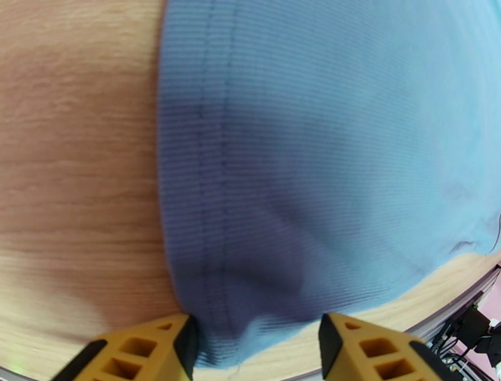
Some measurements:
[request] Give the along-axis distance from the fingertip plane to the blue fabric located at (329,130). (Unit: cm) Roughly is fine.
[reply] Roughly 2 cm
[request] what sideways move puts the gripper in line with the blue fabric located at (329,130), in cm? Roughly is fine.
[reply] Right by 2 cm
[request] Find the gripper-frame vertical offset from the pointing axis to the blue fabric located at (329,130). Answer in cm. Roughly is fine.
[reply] Up by 7 cm
